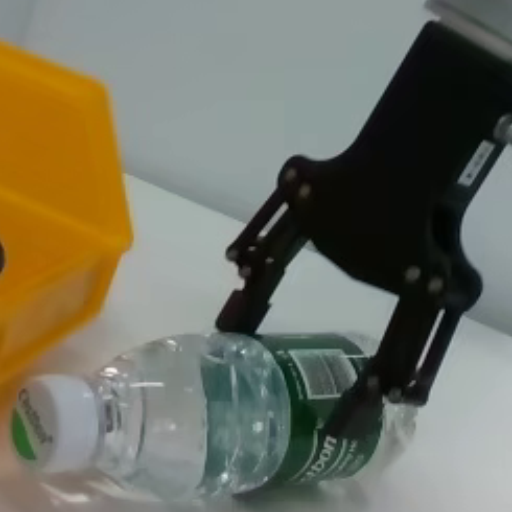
**Question:** Tell me if the cap @ [57, 421] is wider than 7.3 cm.
**Answer:** no

**Question:** Range to the bottle @ [214, 414]?
**Answer:** 46 cm

**Question:** Find the real distance, not the image one, between the cap @ [57, 421] and the bottle @ [214, 414].
**Answer:** 6 cm

